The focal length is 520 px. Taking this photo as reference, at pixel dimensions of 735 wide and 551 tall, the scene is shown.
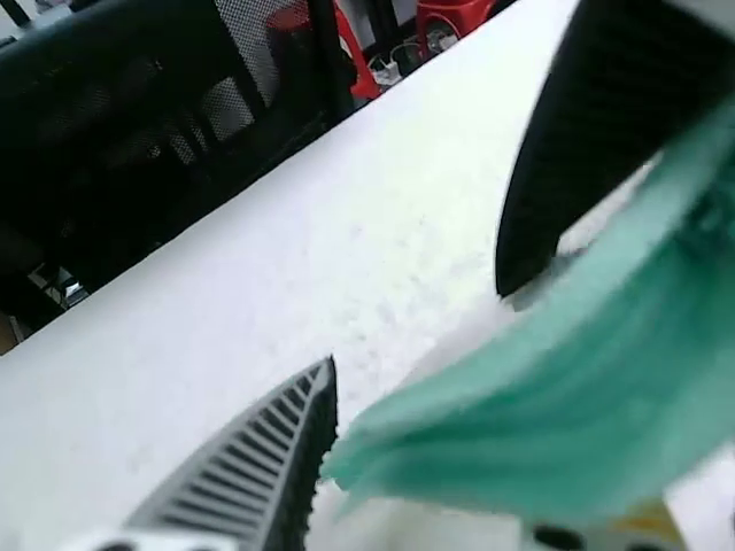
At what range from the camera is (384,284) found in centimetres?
40.1

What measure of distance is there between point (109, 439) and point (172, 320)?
0.110 metres

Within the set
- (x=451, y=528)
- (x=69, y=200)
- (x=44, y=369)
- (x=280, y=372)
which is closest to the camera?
(x=451, y=528)

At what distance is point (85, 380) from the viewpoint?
1.436 feet

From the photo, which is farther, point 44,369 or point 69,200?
point 69,200

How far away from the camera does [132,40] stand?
0.494 m

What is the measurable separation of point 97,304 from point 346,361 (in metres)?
0.293

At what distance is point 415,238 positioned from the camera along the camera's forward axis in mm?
426

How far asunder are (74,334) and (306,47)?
0.413m

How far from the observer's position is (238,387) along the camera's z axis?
0.377m

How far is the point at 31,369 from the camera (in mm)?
472

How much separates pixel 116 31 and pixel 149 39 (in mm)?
36

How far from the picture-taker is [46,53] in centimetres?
45.1

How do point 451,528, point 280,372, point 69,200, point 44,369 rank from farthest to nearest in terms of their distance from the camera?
point 69,200 > point 44,369 > point 280,372 > point 451,528

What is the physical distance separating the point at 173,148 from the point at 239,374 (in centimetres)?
34.9

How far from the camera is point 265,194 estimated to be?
549 mm

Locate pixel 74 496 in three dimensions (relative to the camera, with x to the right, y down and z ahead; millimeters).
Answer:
(-203, 151, 358)

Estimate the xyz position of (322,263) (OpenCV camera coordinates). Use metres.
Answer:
(-0.040, -0.011, 0.442)

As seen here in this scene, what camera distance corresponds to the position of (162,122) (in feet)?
1.922

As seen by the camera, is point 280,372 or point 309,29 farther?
point 309,29

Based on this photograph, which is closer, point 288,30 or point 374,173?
point 374,173

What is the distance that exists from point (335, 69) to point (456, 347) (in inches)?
18.15

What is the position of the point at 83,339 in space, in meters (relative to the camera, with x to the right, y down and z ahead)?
(-0.262, 0.057, 0.478)
